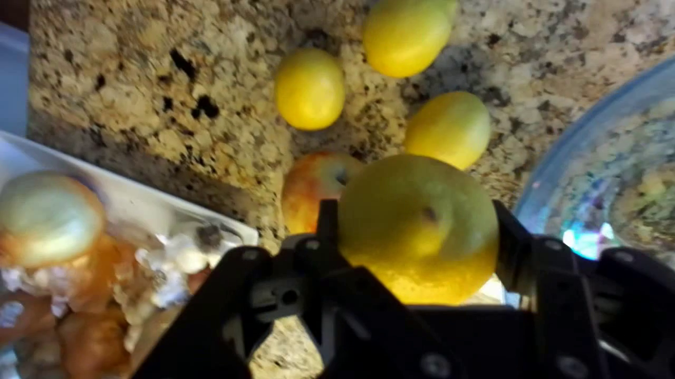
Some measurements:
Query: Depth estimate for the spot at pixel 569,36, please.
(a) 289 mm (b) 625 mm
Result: a
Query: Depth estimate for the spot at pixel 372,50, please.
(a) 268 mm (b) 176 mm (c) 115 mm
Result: a
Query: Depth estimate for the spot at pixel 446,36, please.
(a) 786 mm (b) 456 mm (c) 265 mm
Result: c
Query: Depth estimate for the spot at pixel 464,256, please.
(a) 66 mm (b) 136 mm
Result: b
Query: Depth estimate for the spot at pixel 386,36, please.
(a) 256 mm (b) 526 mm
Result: a
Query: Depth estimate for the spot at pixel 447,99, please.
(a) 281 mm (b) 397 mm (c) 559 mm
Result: a
